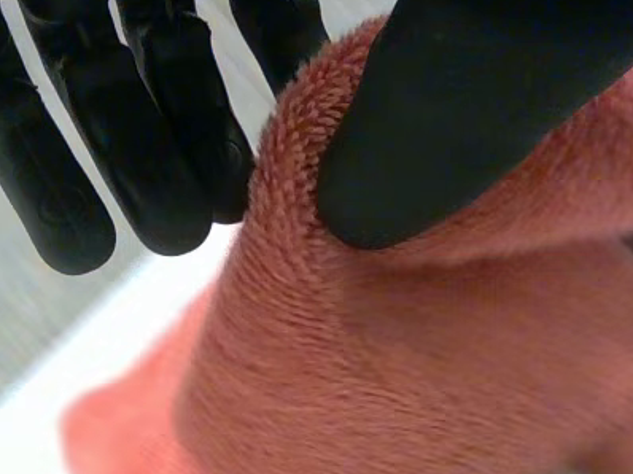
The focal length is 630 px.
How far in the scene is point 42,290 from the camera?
571mm

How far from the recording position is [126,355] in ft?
1.408

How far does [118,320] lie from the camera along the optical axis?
0.508 m

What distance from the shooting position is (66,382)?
0.473m
